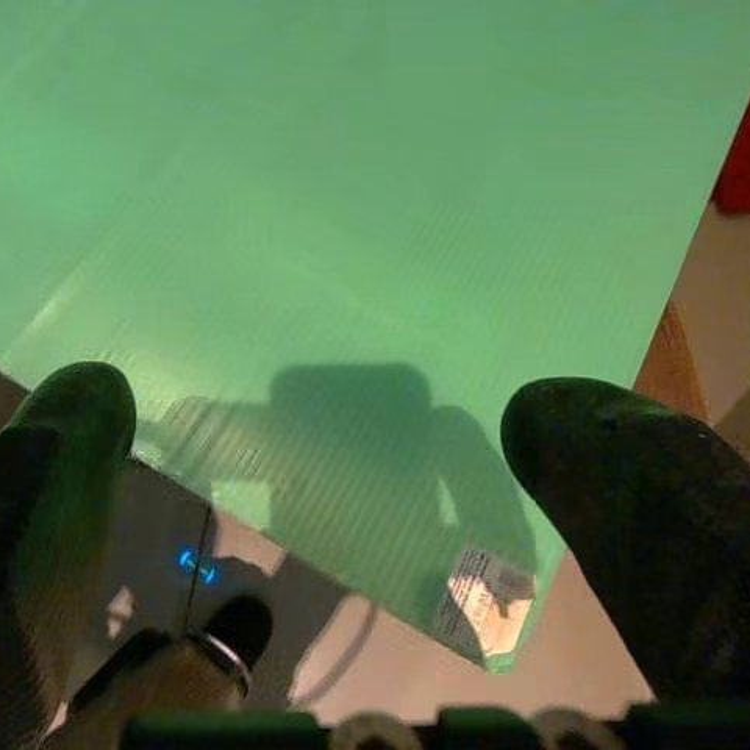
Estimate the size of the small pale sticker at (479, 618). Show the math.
True span ≈ 2.7 cm
Endpoints: (467, 652), (501, 561)
Apparent span = √((501 - 467)² + (652 - 561)²) = 97 px
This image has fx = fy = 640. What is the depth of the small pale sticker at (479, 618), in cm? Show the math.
Distance = focal length · true span / apparent span = 640 · 2.7 / 97 = 17.8 cm
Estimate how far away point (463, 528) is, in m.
0.189
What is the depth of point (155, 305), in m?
0.211
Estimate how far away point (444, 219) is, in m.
0.230
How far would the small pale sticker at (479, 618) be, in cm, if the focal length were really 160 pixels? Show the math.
Distance = focal length · true span / apparent span = 160 · 2.7 / 97 = 4.5 cm
